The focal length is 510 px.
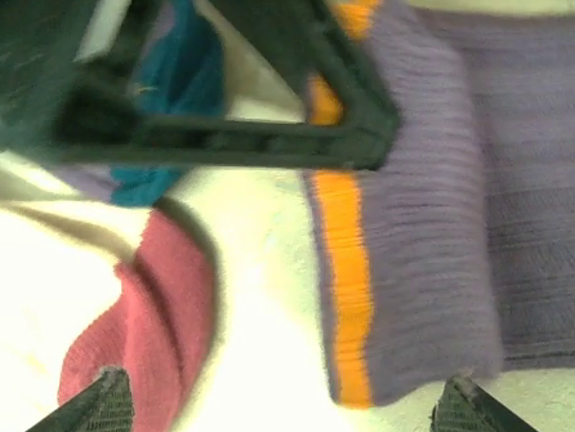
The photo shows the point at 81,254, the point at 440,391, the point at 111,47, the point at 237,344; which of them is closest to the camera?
the point at 111,47

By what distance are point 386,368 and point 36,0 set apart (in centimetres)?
9.5

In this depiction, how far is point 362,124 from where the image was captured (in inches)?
4.53

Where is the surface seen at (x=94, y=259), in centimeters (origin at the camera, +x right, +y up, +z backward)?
(-6.7, -1.5, -17.5)

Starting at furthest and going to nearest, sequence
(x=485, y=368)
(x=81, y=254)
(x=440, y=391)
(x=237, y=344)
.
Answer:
(x=81, y=254) → (x=237, y=344) → (x=440, y=391) → (x=485, y=368)

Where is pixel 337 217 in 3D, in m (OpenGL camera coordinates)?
(0.011, 0.000, -0.118)

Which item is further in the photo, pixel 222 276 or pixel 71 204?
pixel 71 204

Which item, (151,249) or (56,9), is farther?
(151,249)

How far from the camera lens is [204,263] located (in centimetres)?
16.8

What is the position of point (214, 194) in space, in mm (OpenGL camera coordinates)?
(-25, 8, -178)

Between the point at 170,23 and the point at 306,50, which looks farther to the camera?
the point at 170,23

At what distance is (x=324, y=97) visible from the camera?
0.12 metres

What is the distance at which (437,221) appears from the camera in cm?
11.6

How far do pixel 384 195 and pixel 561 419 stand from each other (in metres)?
0.08

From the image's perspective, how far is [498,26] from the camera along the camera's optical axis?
6.04 inches

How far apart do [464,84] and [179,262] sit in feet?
0.33

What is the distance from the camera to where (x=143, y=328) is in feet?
0.51

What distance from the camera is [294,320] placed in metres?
0.16

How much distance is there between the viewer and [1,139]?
7.2cm

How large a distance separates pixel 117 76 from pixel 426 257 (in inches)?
2.95

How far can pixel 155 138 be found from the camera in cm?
8.4

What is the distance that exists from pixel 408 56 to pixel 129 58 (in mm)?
71
